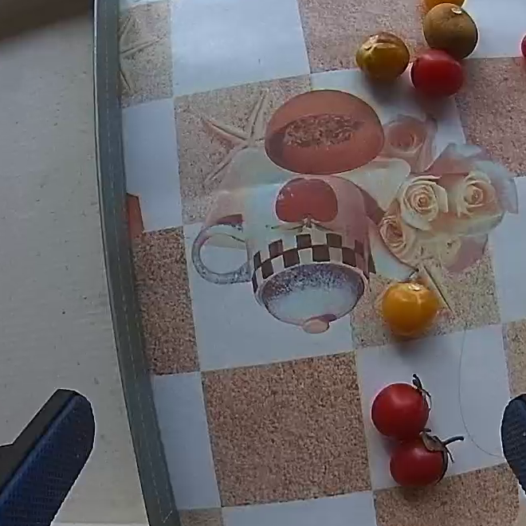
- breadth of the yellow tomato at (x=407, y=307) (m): 0.022
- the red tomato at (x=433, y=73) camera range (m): 0.198
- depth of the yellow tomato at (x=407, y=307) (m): 0.185
